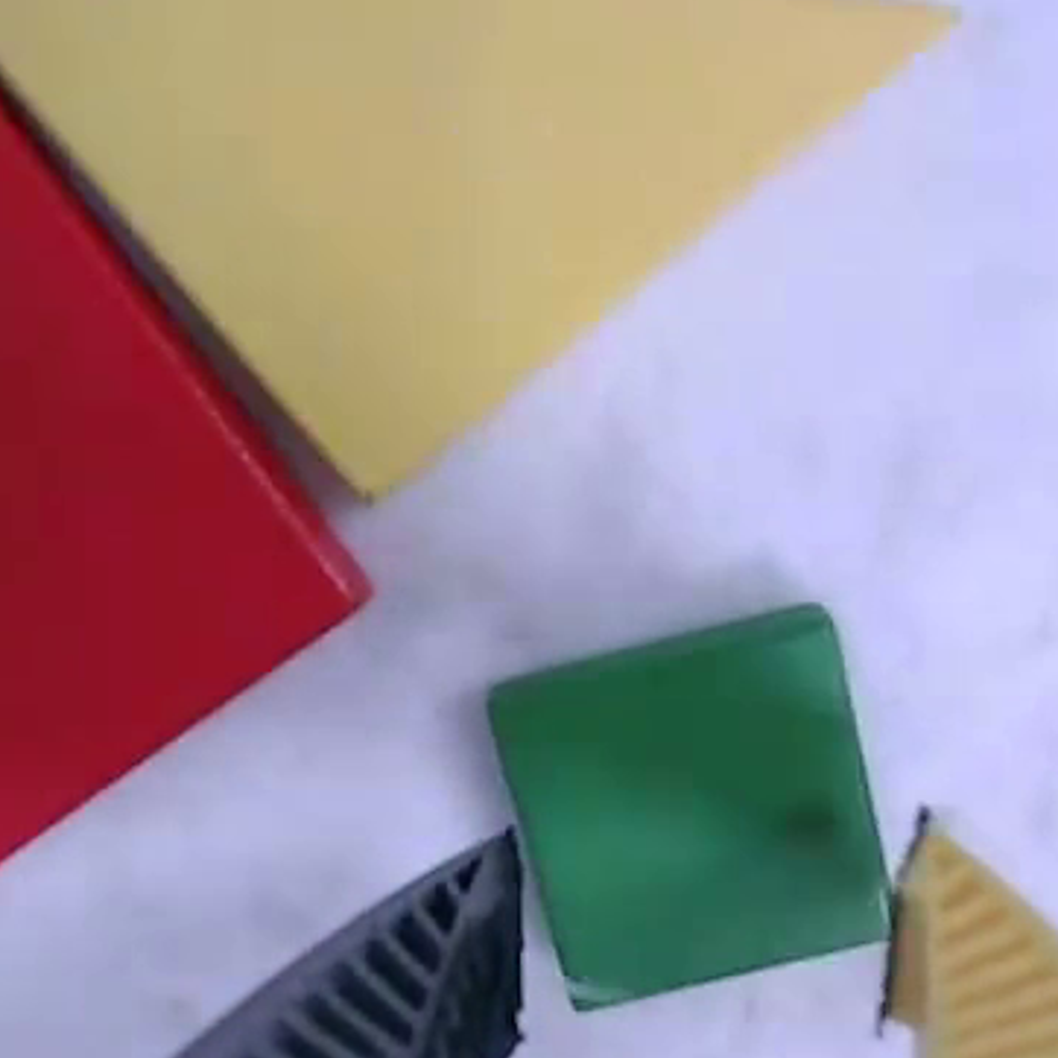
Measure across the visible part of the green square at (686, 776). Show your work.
Real span ≈ 3.6 cm
Opposite edges: (655, 640), (732, 973)
Span in the image = √((732 − 655)² + (973 − 640)²) = 342 px
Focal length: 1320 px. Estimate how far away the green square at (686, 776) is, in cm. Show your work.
Distance = focal length × real span / span in the image = 1320 × 3.6 / 342 = 13.9 cm
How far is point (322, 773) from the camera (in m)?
0.14
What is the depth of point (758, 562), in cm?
13.7
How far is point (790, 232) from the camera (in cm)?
12.9
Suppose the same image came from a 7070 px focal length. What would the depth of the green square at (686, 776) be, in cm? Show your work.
Distance = focal length × real span / span in the image = 7070 × 3.6 / 342 = 74.4 cm
